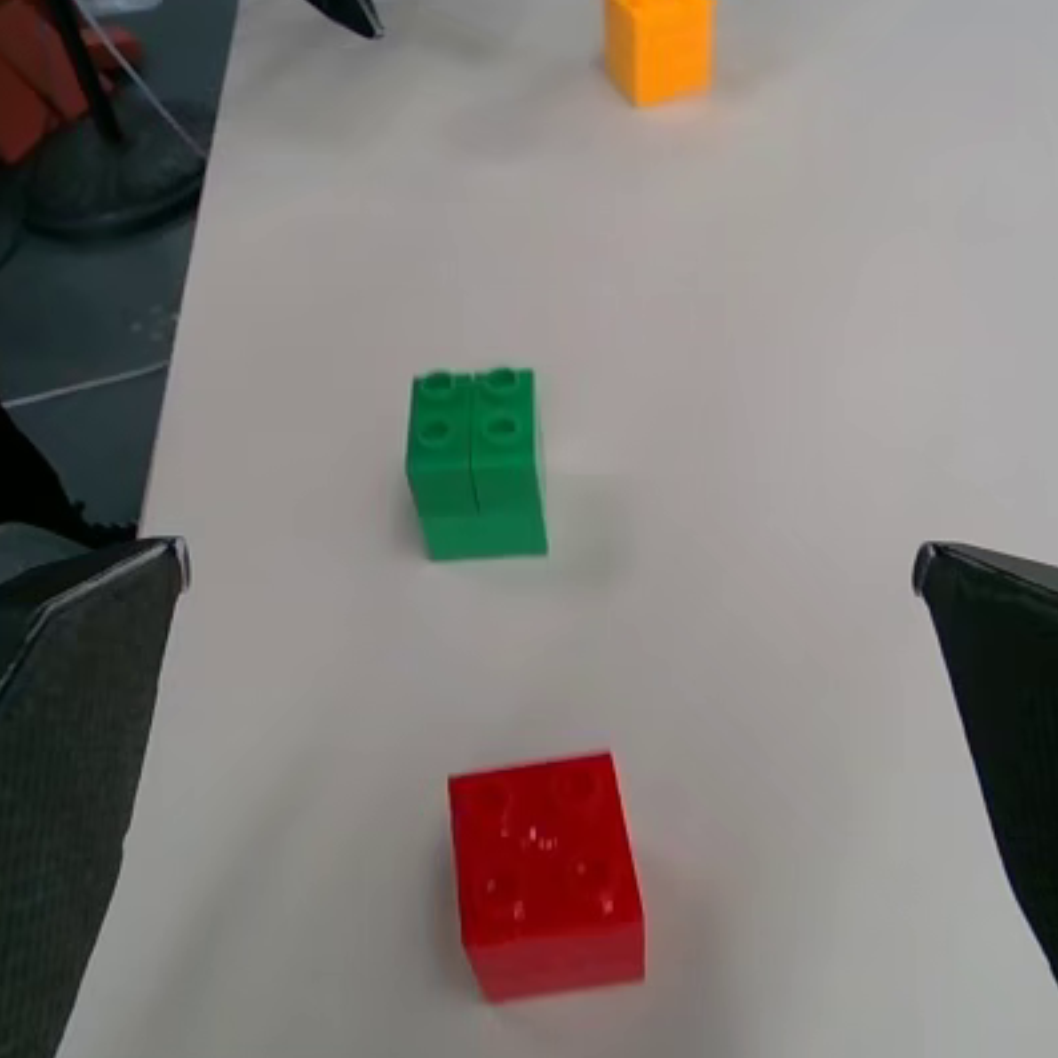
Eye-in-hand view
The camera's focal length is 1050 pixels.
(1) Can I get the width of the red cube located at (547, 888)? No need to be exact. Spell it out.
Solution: one inch
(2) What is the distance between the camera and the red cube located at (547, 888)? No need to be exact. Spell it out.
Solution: seven inches
